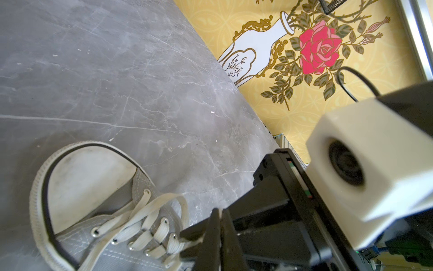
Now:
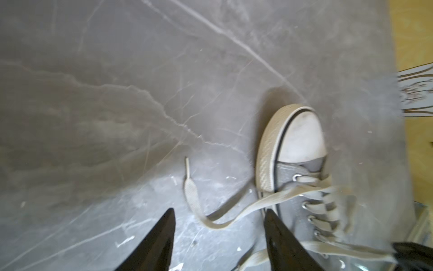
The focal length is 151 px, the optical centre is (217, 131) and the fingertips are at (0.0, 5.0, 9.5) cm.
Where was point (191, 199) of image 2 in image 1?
out of view
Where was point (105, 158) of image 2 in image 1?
out of view
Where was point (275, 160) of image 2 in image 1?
[50, 236]
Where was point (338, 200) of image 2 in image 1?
[162, 213]
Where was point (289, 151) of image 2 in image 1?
[63, 214]
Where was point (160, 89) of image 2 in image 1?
out of view
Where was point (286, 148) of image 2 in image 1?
[57, 213]
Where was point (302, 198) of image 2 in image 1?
[123, 243]
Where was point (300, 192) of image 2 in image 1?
[103, 245]
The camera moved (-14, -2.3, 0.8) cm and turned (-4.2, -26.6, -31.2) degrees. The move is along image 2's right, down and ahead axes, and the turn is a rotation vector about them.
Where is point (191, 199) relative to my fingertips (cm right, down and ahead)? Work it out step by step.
Match in image 1: out of view, so can't triangulate
Depth ≈ 14.7 cm
Right of the camera ≈ -2.6 cm
Down from the camera ≈ 6.2 cm
Offset = (right, down, depth) - fingertips = (-2.6, 6.2, 14.7) - (0.0, 5.0, 9.5) = (-2.6, 1.2, 5.2) cm
If I closed now, would that point be between the fingertips? no
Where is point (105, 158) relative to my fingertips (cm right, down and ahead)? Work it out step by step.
Match in image 1: out of view, so can't triangulate
Depth ≈ 11.9 cm
Right of the camera = (x - centre x) * depth / focal length = (105 - 217) * 11.9 / 151 = -8.8 cm
Down from the camera = (y - centre y) * depth / focal length = (158 - 131) * 11.9 / 151 = 2.1 cm
Offset = (right, down, depth) - fingertips = (-8.8, 2.1, 11.9) - (0.0, 5.0, 9.5) = (-8.8, -2.9, 2.4) cm
If I closed now, would that point be between the fingertips? no
